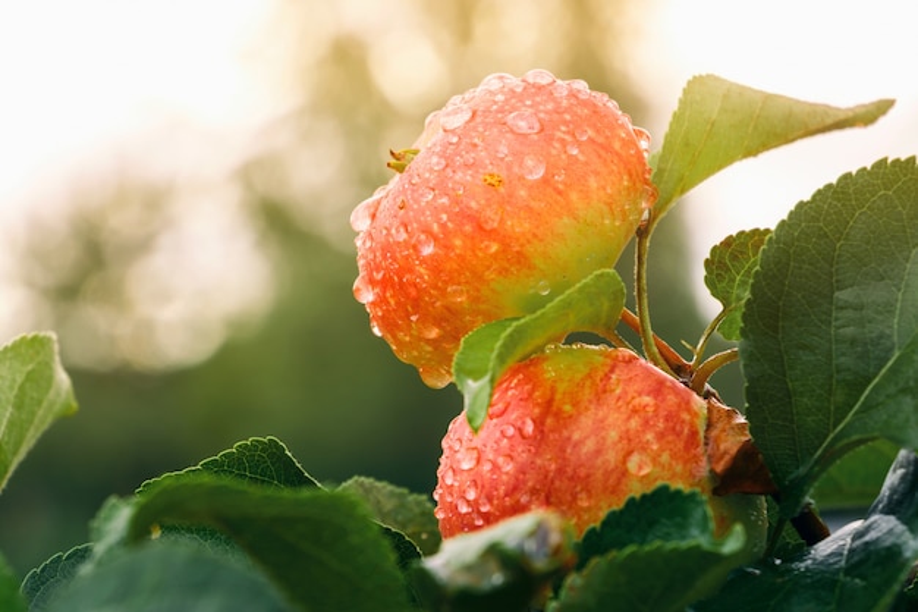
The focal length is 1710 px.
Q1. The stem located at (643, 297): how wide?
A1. 0.1 inches

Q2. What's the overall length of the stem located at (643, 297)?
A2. 1.5 inches

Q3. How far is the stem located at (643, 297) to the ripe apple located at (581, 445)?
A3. 2.2 inches

